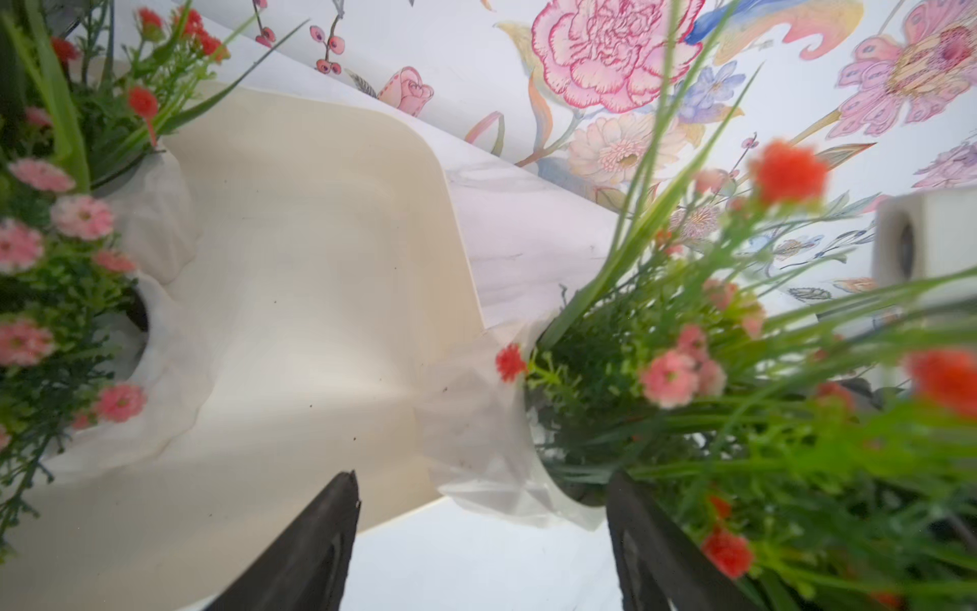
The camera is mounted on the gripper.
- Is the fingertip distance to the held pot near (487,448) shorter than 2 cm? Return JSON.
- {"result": false}
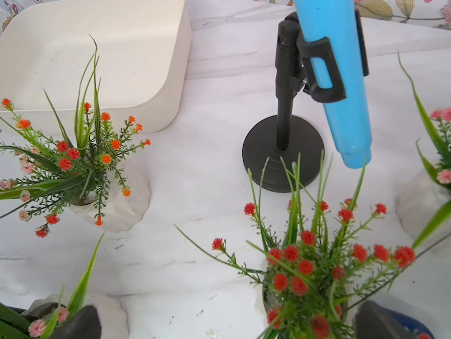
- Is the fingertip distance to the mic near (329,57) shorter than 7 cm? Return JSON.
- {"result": false}
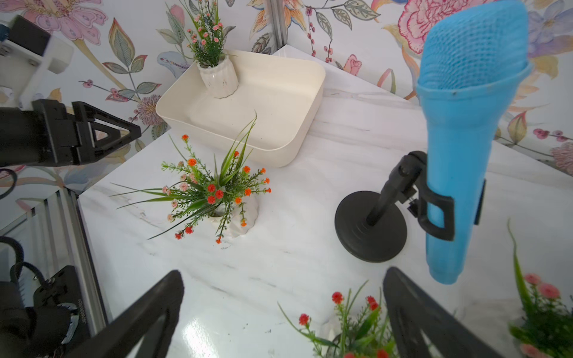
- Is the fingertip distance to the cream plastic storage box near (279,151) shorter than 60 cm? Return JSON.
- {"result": true}
